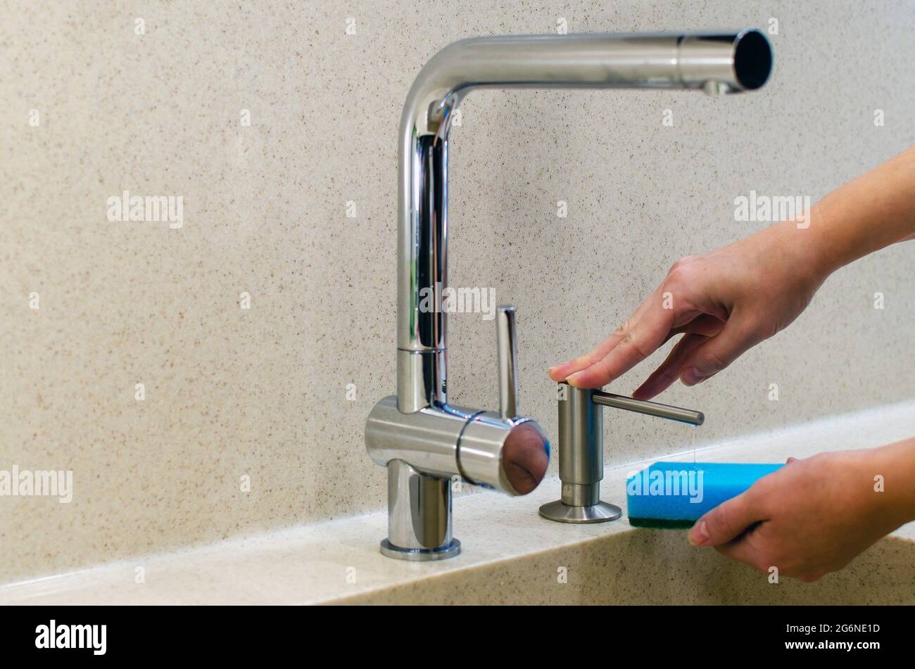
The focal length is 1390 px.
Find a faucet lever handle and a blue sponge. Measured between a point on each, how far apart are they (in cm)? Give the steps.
Faucet lever handle: at (507, 361), depth ≈ 80.5 cm
Blue sponge: at (686, 490), depth ≈ 87.7 cm
Offset across the image ≈ 14.2 cm
Depth offset = 87.7 − 80.5 = 7.2 cm
Distance = √(offset across the image² + depth offset²) = √(14.2² + 7.2²) = 15.9 cm
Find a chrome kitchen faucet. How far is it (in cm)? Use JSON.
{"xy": [424, 153], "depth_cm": 80.8}
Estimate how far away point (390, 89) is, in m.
0.905
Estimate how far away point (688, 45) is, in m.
0.691
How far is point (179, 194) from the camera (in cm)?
83.1
